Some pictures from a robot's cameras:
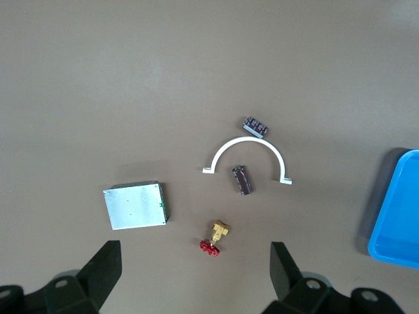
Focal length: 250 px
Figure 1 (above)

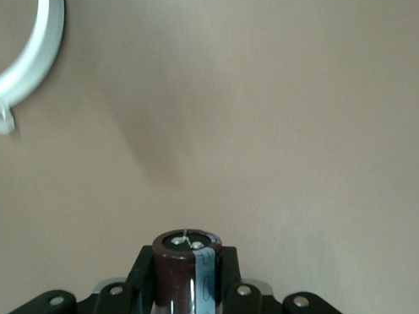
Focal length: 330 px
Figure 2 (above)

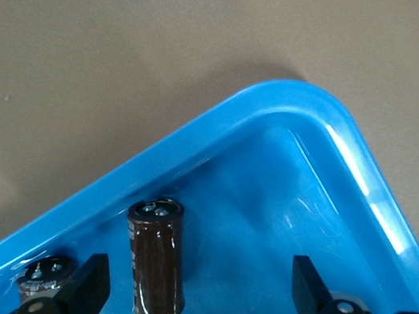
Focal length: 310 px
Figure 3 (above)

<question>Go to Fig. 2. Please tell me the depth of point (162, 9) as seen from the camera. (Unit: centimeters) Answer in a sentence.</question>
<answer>It's 24.2 cm away.</answer>
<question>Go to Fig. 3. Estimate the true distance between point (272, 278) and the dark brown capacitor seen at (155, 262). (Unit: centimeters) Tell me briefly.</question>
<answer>Around 7.5 cm, point to point.</answer>
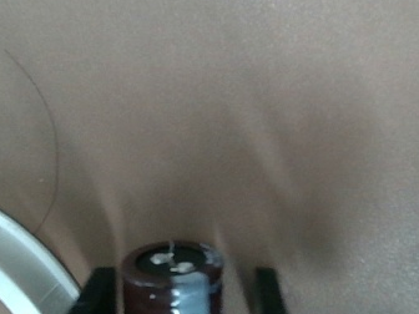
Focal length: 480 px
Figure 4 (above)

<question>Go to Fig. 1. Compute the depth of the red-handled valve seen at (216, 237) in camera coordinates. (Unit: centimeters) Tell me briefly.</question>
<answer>59.1 cm from the camera.</answer>
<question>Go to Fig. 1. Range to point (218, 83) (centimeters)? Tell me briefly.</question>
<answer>Approximately 54.7 cm.</answer>
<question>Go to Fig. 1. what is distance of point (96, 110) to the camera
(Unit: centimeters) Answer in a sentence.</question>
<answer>I'd estimate 57.2 cm.</answer>
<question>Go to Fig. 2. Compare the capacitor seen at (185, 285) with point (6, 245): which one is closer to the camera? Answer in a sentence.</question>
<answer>It looks like the capacitor seen at (185, 285) is nearer.</answer>
